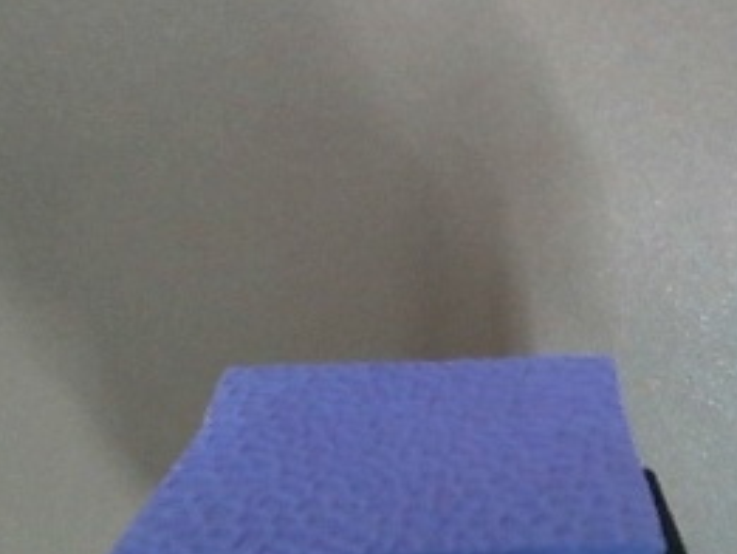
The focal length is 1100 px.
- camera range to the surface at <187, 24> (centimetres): 19.1
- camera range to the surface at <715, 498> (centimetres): 20.7
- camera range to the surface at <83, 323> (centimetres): 20.7
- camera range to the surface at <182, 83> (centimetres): 19.4
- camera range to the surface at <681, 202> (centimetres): 19.2
